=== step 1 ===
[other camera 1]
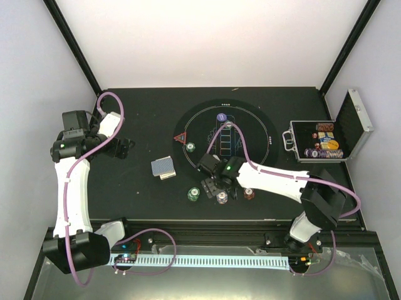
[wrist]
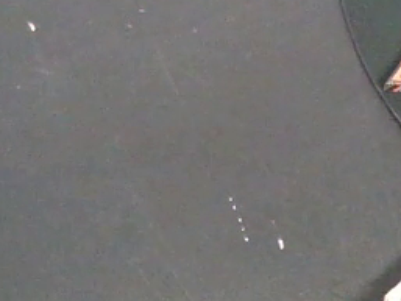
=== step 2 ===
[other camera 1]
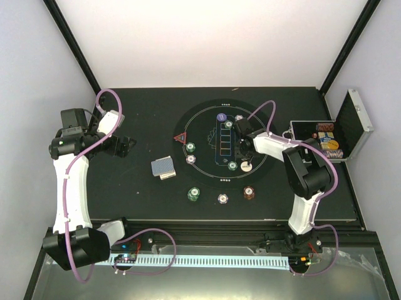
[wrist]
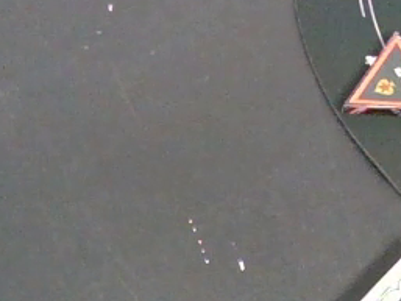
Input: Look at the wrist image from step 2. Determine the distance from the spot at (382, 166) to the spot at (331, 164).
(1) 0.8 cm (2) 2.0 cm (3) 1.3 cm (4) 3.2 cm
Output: 4
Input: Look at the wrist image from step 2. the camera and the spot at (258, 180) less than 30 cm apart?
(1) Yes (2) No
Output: 2
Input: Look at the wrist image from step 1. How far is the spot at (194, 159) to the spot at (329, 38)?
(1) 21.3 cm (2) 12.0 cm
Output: 2
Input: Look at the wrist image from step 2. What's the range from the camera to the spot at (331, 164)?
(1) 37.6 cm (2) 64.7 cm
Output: 1
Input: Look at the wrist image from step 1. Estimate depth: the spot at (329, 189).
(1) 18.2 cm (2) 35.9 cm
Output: 2
